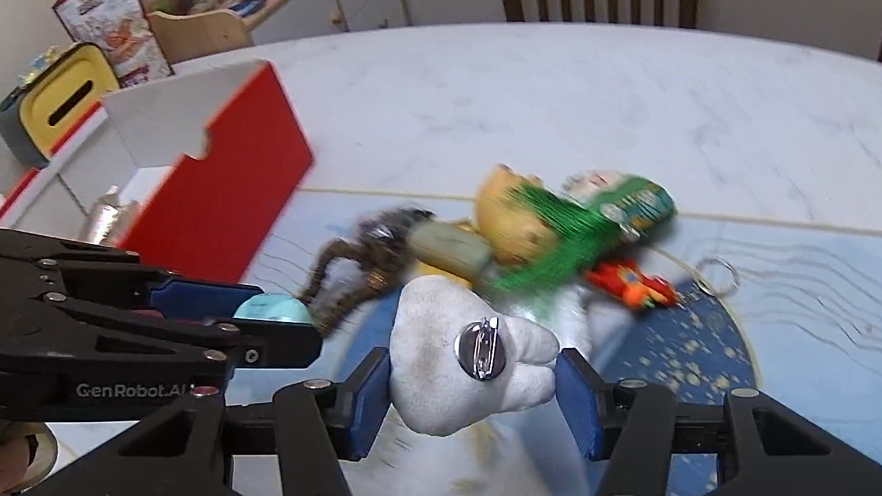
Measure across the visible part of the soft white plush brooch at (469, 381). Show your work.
Real size ≈ 3.7 cm
Endpoints: (464, 427), (480, 298)
Size in pixels = √((480 - 464)² + (427 - 298)²) = 130 px
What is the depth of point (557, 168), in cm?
38.7
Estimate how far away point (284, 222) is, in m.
0.402
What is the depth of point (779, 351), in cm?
25.1
